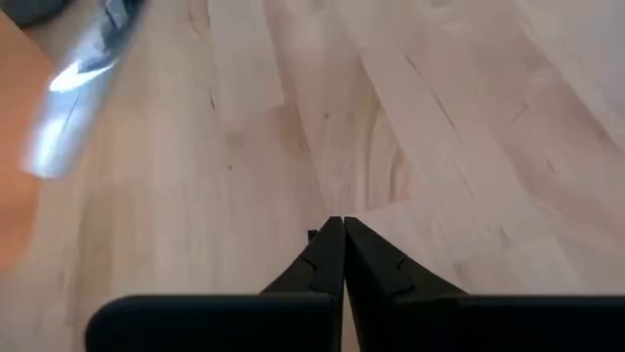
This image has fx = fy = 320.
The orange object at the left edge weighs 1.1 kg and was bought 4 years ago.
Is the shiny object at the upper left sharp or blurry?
Blurry
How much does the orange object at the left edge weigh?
1.1 kg
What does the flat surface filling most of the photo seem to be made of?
It seems to be made of wood.
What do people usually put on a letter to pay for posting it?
A postage stamp
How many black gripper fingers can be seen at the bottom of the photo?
There are two black gripper fingers.
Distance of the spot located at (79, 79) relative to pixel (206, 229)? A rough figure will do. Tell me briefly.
Best guess: 16 centimeters.
